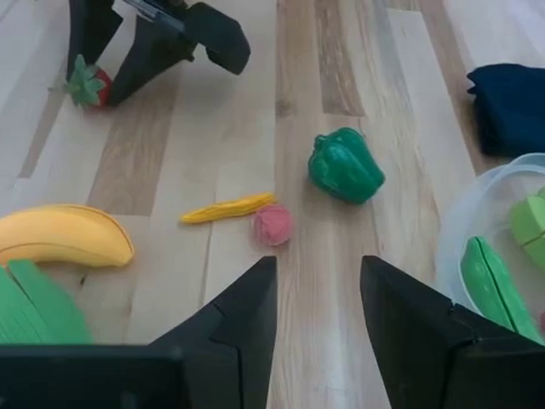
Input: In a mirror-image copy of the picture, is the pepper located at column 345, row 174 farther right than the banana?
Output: no
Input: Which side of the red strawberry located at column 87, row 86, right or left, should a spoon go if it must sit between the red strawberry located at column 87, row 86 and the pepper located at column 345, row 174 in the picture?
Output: right
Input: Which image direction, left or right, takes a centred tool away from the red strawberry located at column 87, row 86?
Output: right
